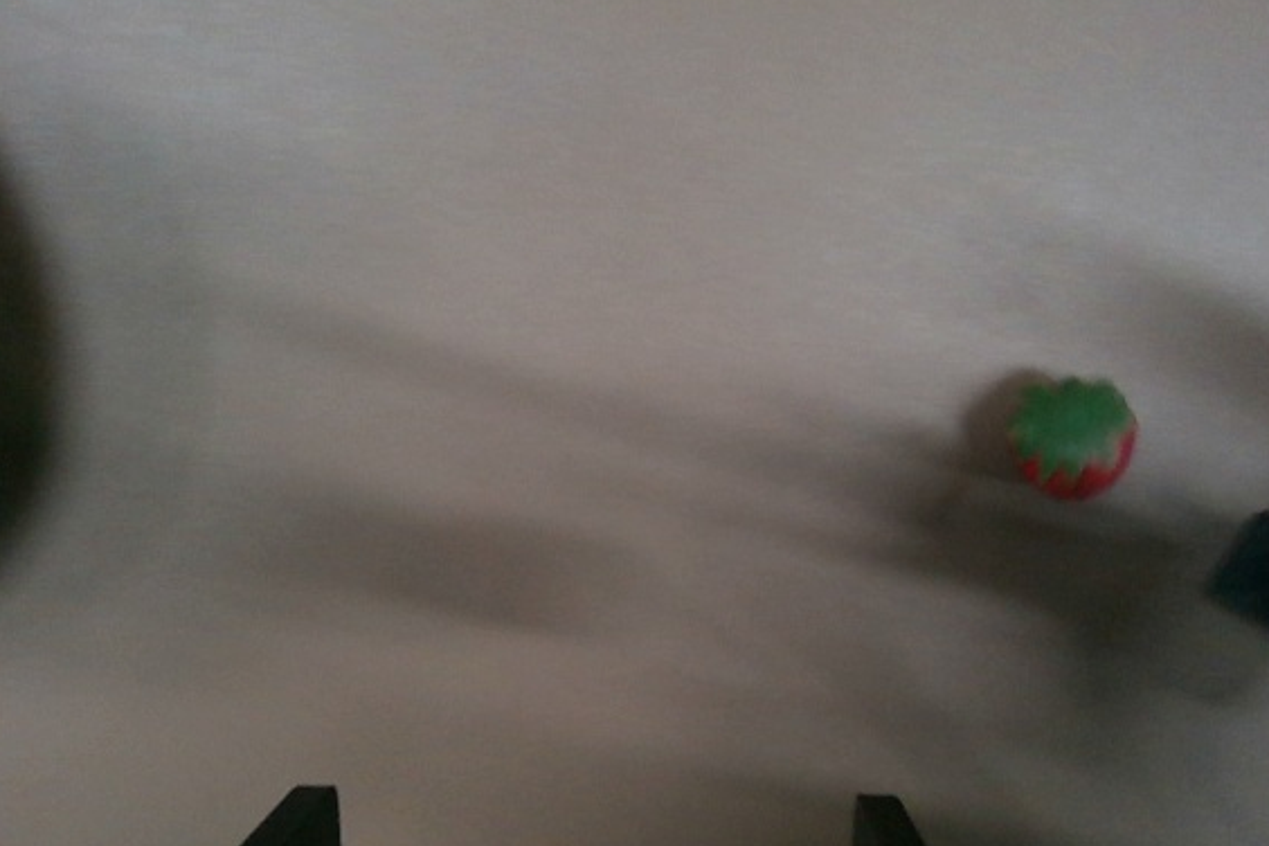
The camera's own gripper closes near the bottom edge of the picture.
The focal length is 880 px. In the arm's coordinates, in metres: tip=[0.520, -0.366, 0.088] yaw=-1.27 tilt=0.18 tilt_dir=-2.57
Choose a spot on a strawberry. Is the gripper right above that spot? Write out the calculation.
Strawberry: at (1074, 426)
Going straight down, the gripper lands at: (601, 648)
Error right in the image ~ 0.126 m
Error up in the image ~ 0.063 m
Image right, in the arm's axes = (cos(yaw), sin(yaw)) = (cos(-1.27), sin(-1.27)) = (0.296, -0.955)
Image up, in the arm's axes = (-sin(yaw), cos(yaw)) = (0.955, 0.296)
Move = error right * image right + error up * image up = 0.126 * (0.296, -0.955) + 0.063 * (0.955, 0.296) = (0.097, -0.102) m
New position = tip + move = (0.520, -0.366) + (0.097, -0.102) = (0.617, -0.468) m
Length of the move = sqrt(0.097**2 + (-0.102)**2) = 0.141 m
Lined up (within 0.02 m)? 0.141 >= 0.02, so no
